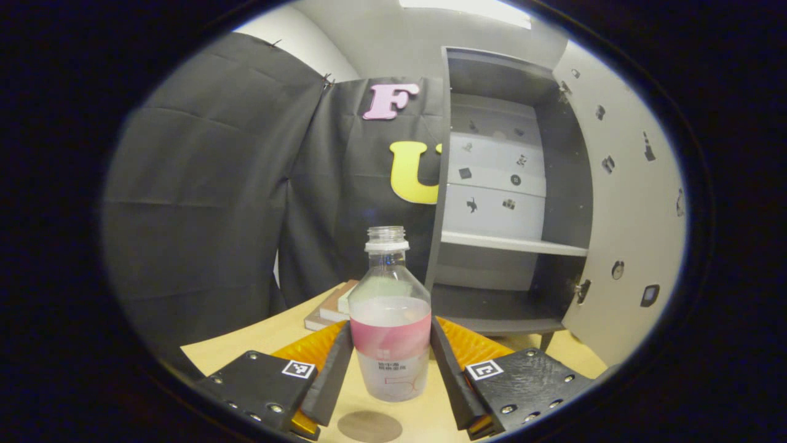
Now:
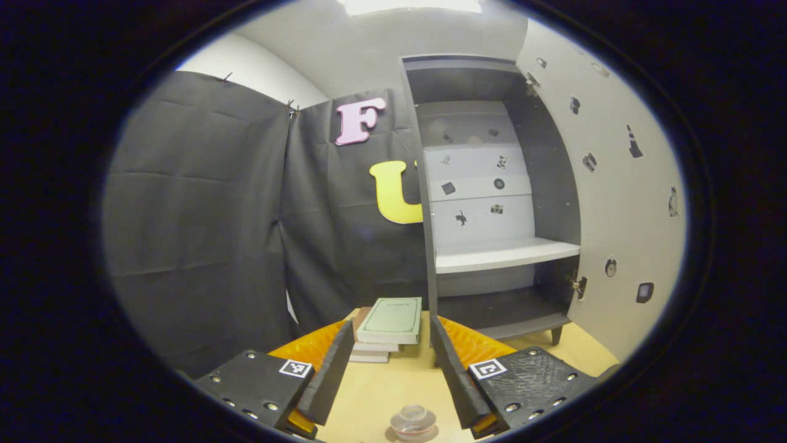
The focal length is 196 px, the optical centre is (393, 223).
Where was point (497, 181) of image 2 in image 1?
[514, 177]
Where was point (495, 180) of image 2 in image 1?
[512, 176]
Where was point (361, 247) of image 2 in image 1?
[363, 219]
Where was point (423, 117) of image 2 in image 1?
[455, 105]
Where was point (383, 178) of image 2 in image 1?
[402, 156]
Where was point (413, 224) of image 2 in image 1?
[422, 204]
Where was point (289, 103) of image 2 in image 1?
[326, 76]
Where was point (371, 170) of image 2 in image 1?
[392, 146]
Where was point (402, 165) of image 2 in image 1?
[423, 147]
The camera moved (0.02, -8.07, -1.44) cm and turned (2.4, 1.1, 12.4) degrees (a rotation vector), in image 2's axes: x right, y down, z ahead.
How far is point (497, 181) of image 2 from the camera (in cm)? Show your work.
In image 1: (514, 177)
Lens distortion: too large to triangulate
Depth by eye ≈ 62.6 cm
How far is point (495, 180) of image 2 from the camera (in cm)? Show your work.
In image 1: (512, 176)
Lens distortion: too large to triangulate
Depth by eye ≈ 62.7 cm
